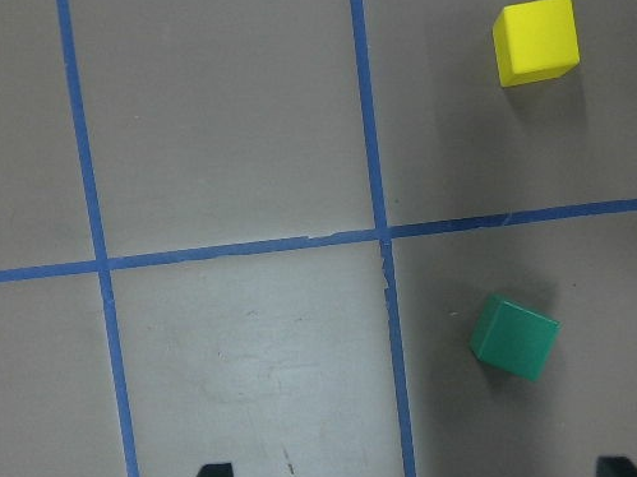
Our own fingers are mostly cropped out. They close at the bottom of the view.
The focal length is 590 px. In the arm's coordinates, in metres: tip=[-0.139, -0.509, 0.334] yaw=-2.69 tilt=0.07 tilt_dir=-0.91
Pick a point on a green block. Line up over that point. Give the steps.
Green block: at (512, 338)
Going straight down, the gripper lands at: (389, 311)
Offset right in the picture ≈ 0.094 m
Offset up in the picture ≈ -0.015 m
Picture right, in the arm's axes = (cos(yaw), sin(yaw)) = (cos(-2.69), sin(-2.69)) = (-0.900, -0.436)
Picture up, in the arm's axes = (-sin(yaw), cos(yaw)) = (0.436, -0.900)
Move = offset right · picture right + offset up · picture up = 0.094 · (-0.900, -0.436) + (-0.015) · (0.436, -0.900) = (-0.091, -0.027) m
New position = tip + move = (-0.139, -0.509) + (-0.091, -0.027) = (-0.230, -0.536) m
Length of the move = √((-0.091)² + (-0.027)²) = 0.095 m
Lined up before moving (within 0.02 m)? 0.095 ≥ 0.02, so no
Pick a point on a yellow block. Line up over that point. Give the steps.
Yellow block: at (535, 32)
Going straight down, the gripper lands at: (389, 311)
Offset right in the picture ≈ 0.111 m
Offset up in the picture ≈ 0.212 m
Picture right, in the arm's axes = (cos(yaw), sin(yaw)) = (cos(-2.69), sin(-2.69)) = (-0.900, -0.436)
Picture up, in the arm's axes = (-sin(yaw), cos(yaw)) = (0.436, -0.900)
Move = offset right · picture right + offset up · picture up = 0.111 · (-0.900, -0.436) + 0.212 · (0.436, -0.900) = (-0.007, -0.239) m
New position = tip + move = (-0.139, -0.509) + (-0.007, -0.239) = (-0.146, -0.748) m
Length of the move = √((-0.007)² + (-0.239)²) = 0.239 m
Lined up before moving (within 0.02 m)? 0.239 ≥ 0.02, so no
